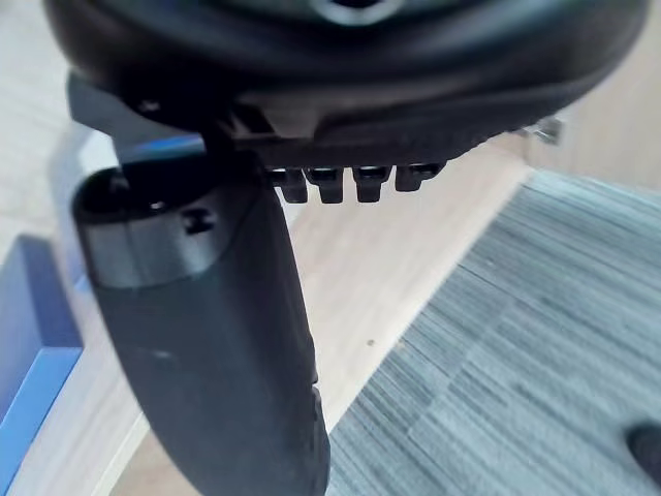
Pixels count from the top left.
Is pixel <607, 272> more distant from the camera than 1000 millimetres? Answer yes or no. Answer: no
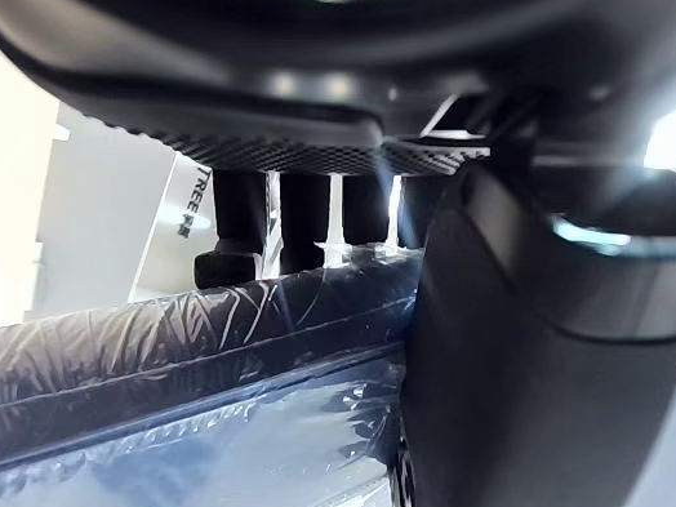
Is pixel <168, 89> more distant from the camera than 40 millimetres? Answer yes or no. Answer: yes
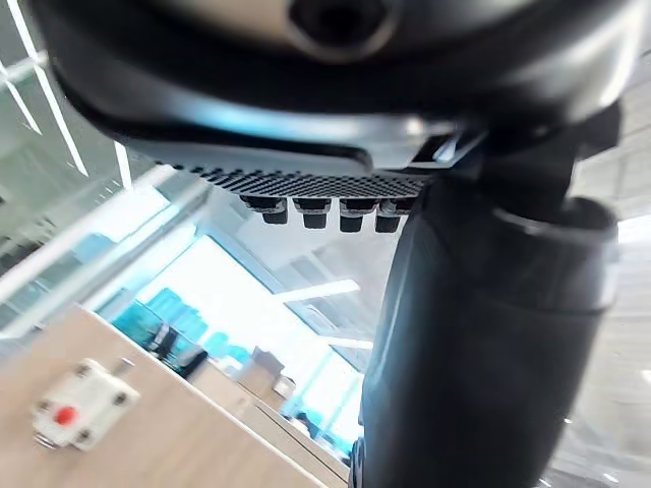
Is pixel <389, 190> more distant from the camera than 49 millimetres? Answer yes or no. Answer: yes
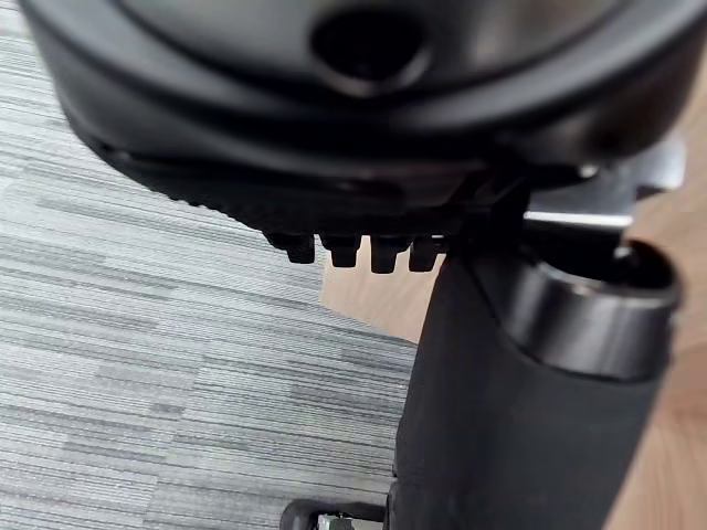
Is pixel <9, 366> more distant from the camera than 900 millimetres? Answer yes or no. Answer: no
